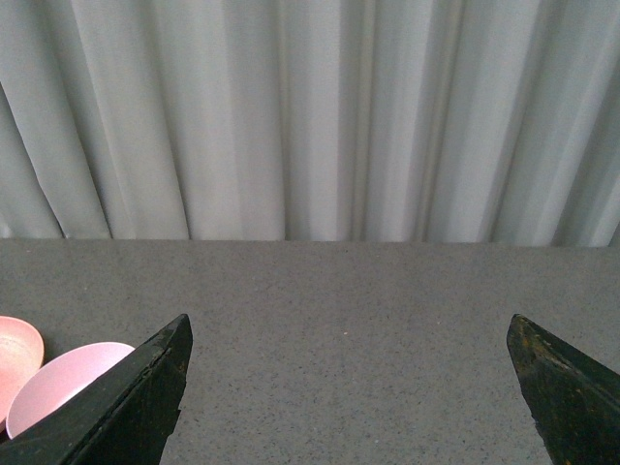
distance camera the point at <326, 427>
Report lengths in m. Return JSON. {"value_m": 0.386}
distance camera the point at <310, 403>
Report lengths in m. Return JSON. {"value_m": 0.410}
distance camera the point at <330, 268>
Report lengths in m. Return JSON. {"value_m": 0.623}
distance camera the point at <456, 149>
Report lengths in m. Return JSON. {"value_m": 0.646}
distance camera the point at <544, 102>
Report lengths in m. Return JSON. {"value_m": 0.605}
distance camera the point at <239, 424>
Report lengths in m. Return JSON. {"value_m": 0.390}
